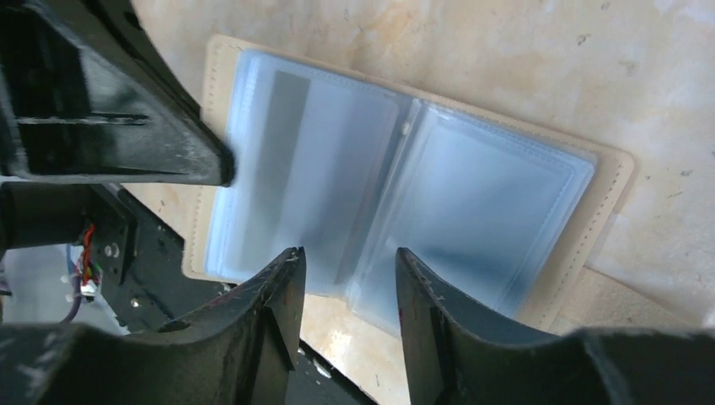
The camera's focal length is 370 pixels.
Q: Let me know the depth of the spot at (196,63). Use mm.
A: approximately 262 mm
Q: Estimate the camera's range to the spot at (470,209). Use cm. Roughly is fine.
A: approximately 14 cm
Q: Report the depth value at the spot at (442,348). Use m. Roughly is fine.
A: approximately 0.08 m
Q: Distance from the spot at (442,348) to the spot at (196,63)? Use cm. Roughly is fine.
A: approximately 26 cm
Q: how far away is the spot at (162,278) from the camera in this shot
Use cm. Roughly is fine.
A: approximately 30 cm
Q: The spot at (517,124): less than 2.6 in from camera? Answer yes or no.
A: no
